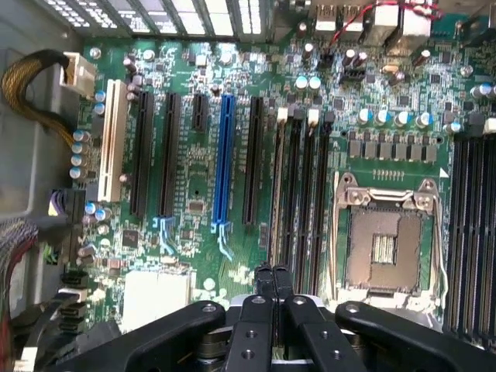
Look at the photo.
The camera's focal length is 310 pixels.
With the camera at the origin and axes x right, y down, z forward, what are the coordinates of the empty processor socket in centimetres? (9.6, 4.1, 21.2)
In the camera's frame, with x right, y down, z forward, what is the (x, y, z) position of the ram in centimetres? (2.1, -0.2, 21.7)
